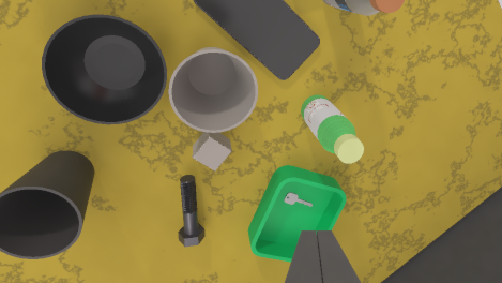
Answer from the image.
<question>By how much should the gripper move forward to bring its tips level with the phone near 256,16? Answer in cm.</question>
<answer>31.4 centimeters.</answer>
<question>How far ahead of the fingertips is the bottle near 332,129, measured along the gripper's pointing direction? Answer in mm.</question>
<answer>261 millimeters.</answer>
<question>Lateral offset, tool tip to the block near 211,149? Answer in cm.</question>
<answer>11.3 centimeters to the left.</answer>
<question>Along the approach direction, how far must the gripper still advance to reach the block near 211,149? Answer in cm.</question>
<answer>29.5 centimeters.</answer>
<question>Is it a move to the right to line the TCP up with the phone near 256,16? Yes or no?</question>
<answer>No.</answer>
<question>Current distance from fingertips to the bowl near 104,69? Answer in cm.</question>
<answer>36.6 centimeters.</answer>
